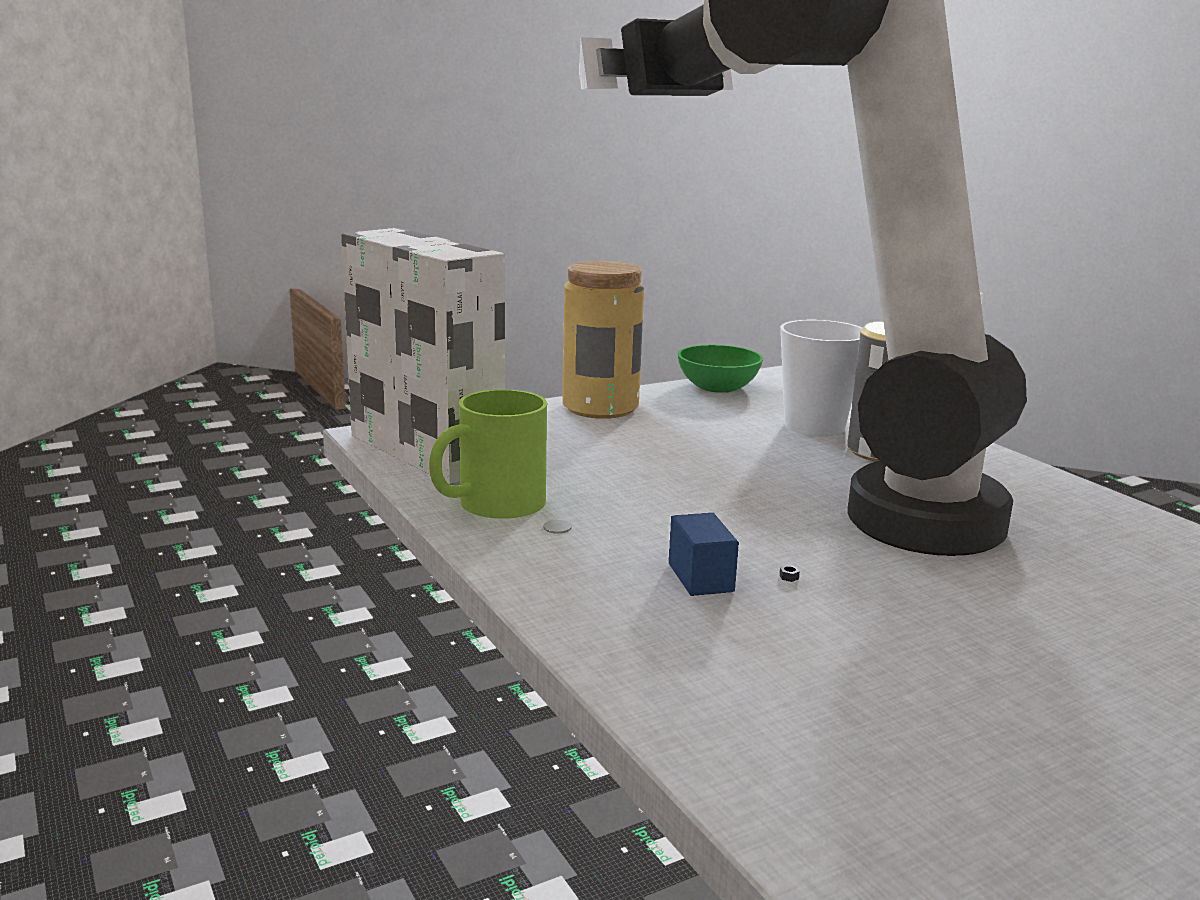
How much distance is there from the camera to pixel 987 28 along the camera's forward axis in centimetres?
325.4

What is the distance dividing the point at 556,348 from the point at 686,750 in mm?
3460

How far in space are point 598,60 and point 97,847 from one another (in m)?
1.566

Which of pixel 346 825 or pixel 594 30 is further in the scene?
pixel 594 30

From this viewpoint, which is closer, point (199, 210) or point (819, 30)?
point (819, 30)

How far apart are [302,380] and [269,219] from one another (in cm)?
63.0

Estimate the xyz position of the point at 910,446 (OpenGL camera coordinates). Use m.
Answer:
(0.236, 0.003, -0.825)

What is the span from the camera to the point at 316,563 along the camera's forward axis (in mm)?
2779

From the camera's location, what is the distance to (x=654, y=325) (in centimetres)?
386.4

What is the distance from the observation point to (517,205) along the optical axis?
3.867 metres

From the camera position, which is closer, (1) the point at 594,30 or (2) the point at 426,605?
(2) the point at 426,605

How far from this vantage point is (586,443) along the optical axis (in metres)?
1.048

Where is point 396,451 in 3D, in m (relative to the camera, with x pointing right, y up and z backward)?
(-0.186, -0.001, -0.991)

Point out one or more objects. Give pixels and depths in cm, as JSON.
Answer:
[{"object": "coin", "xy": [557, 526], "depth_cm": 85.9}, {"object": "nut", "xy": [789, 573], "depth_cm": 78.4}]

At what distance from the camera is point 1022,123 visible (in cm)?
331.0

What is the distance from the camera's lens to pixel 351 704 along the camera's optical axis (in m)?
2.194

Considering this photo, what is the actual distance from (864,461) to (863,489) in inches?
6.49

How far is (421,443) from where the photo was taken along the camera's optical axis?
95.7 centimetres
